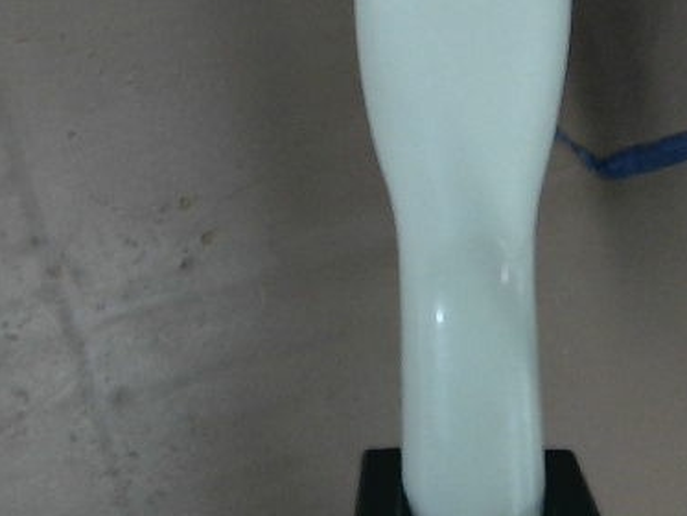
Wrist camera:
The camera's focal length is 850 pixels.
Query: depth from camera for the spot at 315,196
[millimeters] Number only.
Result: 302
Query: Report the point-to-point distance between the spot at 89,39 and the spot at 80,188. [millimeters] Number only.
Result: 52
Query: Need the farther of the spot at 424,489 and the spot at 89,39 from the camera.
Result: spot at 89,39
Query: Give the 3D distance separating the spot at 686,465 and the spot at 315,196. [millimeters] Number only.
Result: 170
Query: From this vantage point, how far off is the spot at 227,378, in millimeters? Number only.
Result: 318
